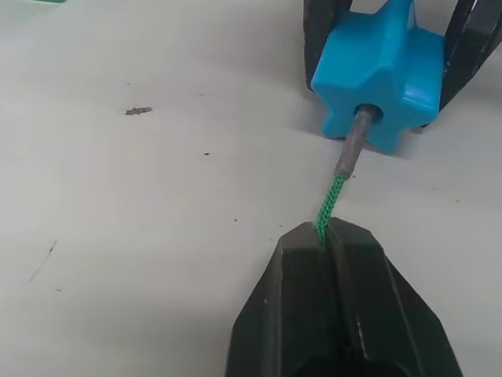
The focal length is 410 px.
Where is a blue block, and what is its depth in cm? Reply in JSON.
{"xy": [382, 62], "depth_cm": 9.2}
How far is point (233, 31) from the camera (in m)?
0.135
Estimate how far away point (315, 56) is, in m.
0.112
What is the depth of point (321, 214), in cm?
10.0
